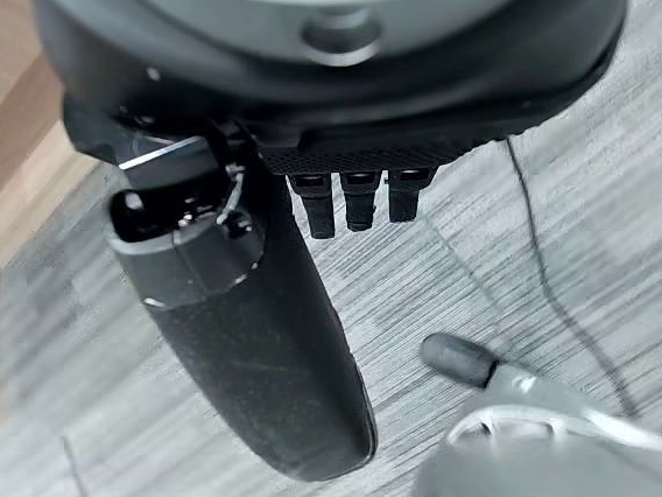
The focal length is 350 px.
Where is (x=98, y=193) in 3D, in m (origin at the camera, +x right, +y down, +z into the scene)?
(-0.604, -0.143, 0.910)

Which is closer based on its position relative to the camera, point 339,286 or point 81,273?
point 339,286

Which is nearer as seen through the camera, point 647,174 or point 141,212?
point 141,212

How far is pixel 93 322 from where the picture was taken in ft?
2.85

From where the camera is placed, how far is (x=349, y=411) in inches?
3.78

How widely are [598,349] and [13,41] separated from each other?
136.9 cm

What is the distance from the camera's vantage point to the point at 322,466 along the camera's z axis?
0.326ft

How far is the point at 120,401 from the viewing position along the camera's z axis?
81.3 centimetres

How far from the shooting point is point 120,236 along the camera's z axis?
6.5 cm

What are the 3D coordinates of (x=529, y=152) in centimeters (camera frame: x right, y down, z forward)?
(31.5, -15.2, 57.3)

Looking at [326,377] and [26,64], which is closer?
[326,377]

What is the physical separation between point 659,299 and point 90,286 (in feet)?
3.74

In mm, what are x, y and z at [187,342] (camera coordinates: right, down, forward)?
(-31, 20, 74)

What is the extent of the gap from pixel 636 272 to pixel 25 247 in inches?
55.39

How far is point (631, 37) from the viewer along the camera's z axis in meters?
0.54

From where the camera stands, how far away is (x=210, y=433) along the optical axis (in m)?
0.72

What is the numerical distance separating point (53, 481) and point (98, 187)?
2.526ft

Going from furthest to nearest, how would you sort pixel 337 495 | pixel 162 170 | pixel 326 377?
pixel 337 495
pixel 326 377
pixel 162 170

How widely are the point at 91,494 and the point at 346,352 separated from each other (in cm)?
108.6

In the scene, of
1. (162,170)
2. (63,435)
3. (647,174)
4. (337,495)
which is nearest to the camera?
(162,170)

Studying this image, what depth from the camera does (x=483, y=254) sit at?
573 mm

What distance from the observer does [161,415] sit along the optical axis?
76.7 cm

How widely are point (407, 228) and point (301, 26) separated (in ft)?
1.94
